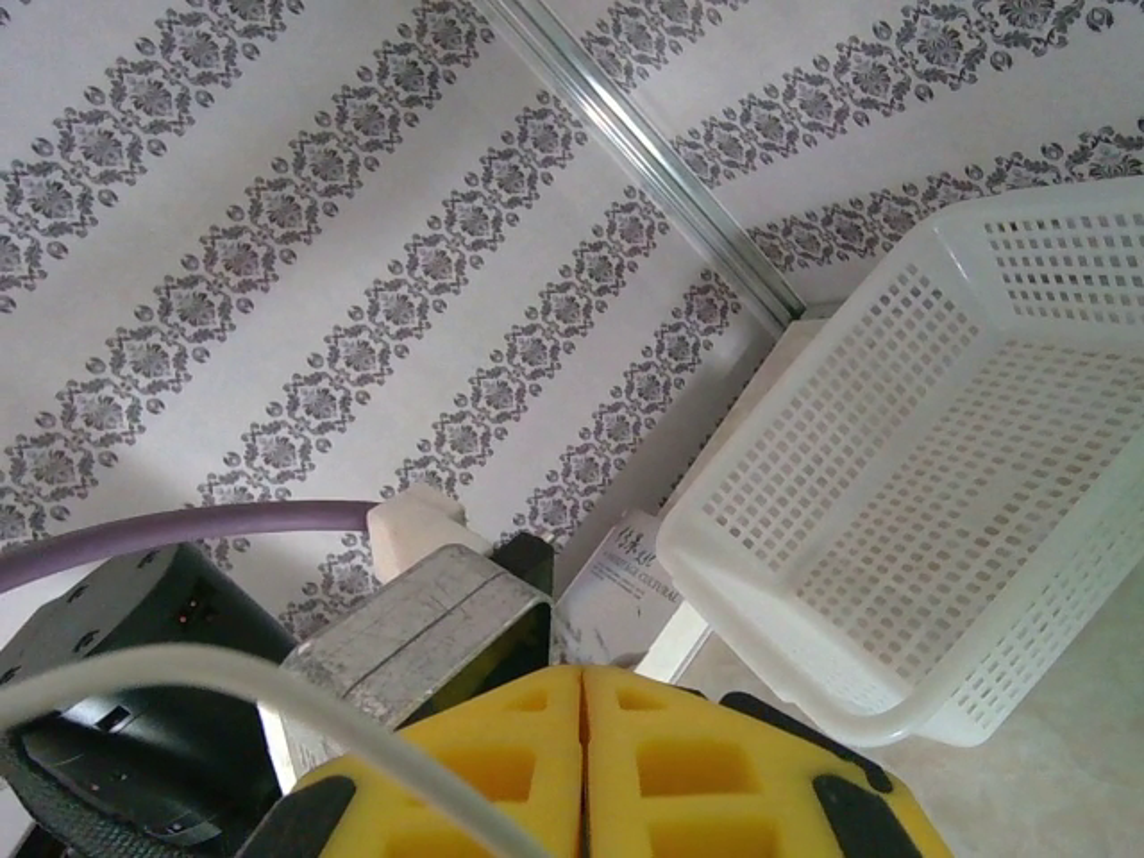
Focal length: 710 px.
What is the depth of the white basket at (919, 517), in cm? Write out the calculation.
True span ≈ 25.2 cm
Edges: (828, 323), (1123, 578)
Span in the image = sqrt((1123 - 828)^2 + (578 - 323)^2) = 390 px
Distance from the camera = focal length * true span / span in the image = 710 * 25.2 / 390 = 45.9 cm
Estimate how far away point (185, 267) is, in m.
0.62
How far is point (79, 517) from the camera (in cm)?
60.5
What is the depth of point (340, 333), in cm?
67.6
